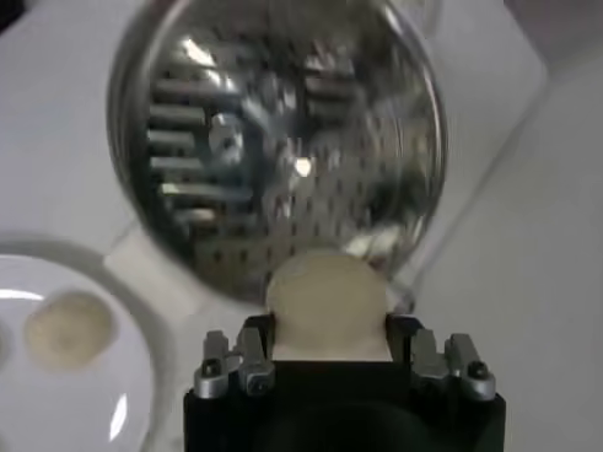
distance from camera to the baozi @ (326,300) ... 23.4 cm.
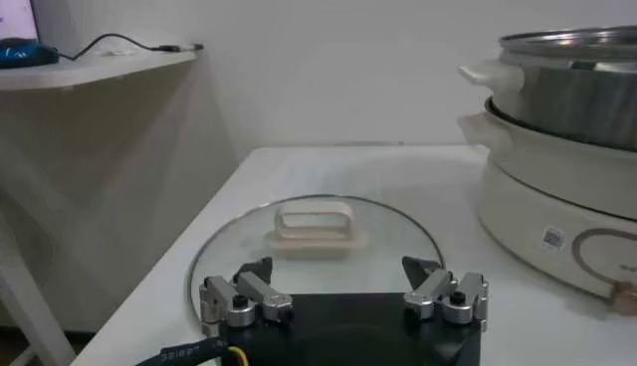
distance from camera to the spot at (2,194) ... 86.8 cm.
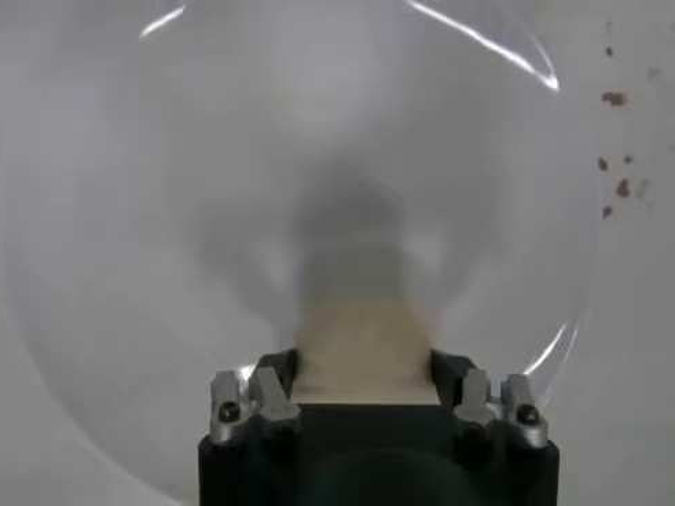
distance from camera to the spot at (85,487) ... 24.6 cm.
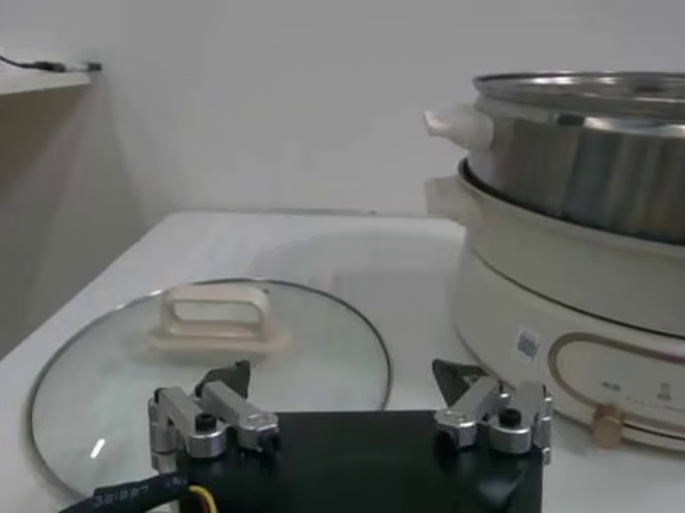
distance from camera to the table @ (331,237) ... 64.3 cm.
